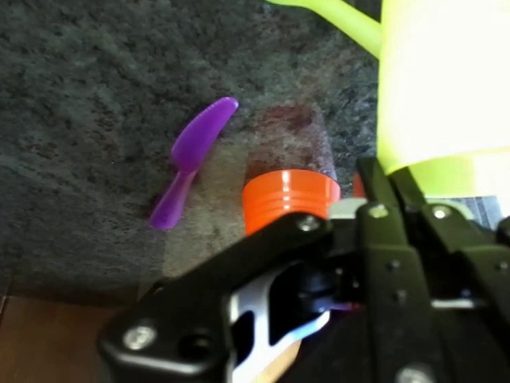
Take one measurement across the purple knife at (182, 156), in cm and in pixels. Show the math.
Real size ≈ 2.3 cm
Edge pixels: (171, 150), (200, 166)
Size in the image = √((200 - 171)² + (166 - 150)²) = 33 px
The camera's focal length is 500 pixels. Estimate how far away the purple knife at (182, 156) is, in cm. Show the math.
Depth = focal length · real size / size in the image = 500 · 2.3 / 33 = 34.8 cm
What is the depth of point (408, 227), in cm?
12.9
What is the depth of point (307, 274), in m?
0.119
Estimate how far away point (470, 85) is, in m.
0.142
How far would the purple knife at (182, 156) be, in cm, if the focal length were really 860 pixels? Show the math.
Depth = focal length · real size / size in the image = 860 · 2.3 / 33 = 59.9 cm
